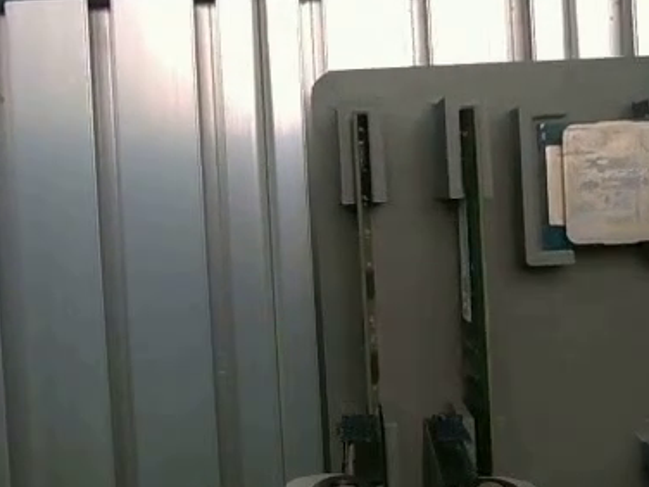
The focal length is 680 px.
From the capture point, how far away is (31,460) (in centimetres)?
26.6

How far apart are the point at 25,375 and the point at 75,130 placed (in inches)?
3.73

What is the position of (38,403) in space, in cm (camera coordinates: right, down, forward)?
(-10.8, 6.0, 26.4)

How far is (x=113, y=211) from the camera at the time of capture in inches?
10.32

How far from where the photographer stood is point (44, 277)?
0.859ft

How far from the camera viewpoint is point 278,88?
0.843 ft

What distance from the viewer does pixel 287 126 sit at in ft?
0.845

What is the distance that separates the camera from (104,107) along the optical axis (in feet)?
0.856

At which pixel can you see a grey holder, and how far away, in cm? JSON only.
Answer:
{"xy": [617, 347], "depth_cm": 25.3}

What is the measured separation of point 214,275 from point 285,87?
7.6cm

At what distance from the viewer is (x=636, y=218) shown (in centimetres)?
23.6

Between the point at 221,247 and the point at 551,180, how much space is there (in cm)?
12.4

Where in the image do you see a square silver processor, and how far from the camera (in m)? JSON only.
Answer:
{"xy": [617, 178], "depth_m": 0.235}

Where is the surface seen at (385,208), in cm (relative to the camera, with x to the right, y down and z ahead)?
(2.3, -1.3, 25.1)

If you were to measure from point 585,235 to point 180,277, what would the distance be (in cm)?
15.0

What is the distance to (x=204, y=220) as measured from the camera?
0.260m
